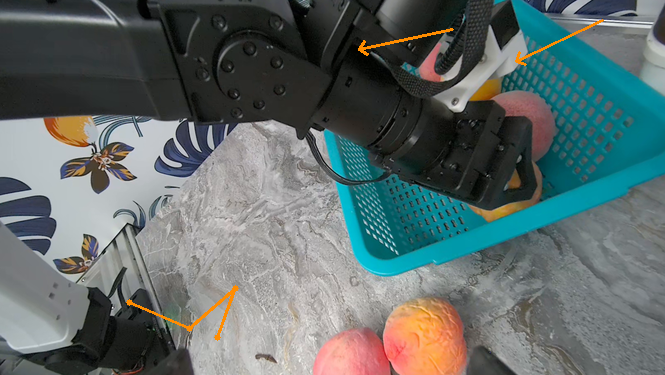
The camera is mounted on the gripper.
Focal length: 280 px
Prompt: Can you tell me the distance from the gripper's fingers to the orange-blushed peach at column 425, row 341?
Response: Approximately 16.9 centimeters

